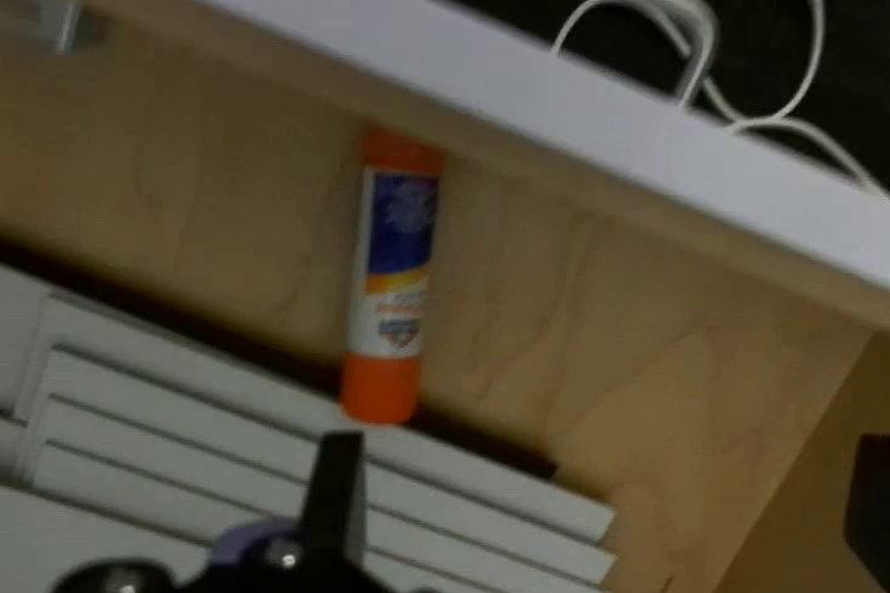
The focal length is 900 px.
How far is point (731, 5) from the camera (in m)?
0.970
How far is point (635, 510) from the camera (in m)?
0.372
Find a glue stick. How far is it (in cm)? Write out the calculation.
Pixel: (394, 277)
Endpoints: (360, 274), (428, 280)
Size in pixels = sqrt((428 - 360)**2 + (280 - 274)**2) = 68 px
True size ~ 2.3 cm
Distance = focal length * true size / size in pixels = 900 * 2.3 / 68 = 30.4 cm
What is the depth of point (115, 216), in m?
0.319
